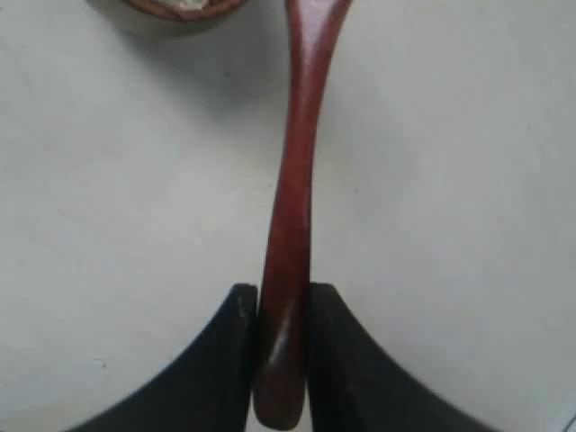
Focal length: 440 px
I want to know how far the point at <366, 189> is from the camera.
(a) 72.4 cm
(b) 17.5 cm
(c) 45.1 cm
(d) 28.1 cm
d
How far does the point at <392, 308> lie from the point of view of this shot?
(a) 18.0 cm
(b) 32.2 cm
b
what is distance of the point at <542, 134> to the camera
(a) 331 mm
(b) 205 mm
a
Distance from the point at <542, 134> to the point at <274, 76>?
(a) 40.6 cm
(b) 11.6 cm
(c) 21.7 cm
c
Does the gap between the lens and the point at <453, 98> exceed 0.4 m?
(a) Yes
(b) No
b
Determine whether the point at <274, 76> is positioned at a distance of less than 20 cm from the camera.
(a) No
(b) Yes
a
